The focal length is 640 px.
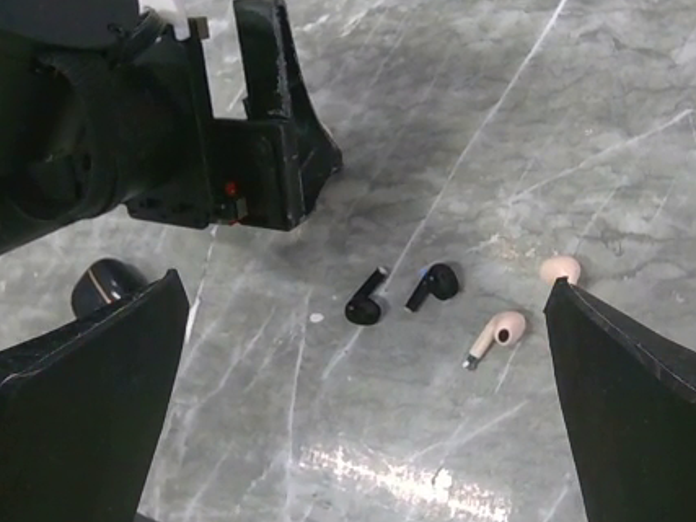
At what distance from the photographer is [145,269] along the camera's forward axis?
16.55 inches

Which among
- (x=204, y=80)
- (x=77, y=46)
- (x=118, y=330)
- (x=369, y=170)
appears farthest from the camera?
(x=369, y=170)

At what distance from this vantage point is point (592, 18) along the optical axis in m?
0.310

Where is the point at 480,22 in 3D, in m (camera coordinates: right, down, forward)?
(0.072, -0.130, 0.338)

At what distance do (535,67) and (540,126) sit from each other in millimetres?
33

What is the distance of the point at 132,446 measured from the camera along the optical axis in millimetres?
125

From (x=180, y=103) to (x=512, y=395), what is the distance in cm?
19.6

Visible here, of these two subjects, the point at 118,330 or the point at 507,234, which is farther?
the point at 507,234

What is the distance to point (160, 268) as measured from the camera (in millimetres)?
415

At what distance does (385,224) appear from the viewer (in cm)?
34.6

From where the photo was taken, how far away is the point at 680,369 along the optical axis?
90 millimetres

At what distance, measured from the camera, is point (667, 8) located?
0.293 metres

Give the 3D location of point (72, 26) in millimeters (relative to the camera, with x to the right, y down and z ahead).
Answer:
(-70, -59, 162)

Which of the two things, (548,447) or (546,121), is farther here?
(546,121)

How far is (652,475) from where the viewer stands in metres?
0.090

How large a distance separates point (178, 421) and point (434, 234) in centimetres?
18.8

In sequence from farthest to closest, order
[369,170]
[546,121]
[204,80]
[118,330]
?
[369,170] → [546,121] → [204,80] → [118,330]

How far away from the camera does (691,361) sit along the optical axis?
94 millimetres

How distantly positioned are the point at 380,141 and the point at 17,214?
196mm

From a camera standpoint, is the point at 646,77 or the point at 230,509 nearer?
the point at 646,77

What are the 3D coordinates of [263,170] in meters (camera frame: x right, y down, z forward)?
(-0.036, -0.039, 0.277)

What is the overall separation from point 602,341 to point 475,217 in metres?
0.216

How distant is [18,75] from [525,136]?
0.233 metres
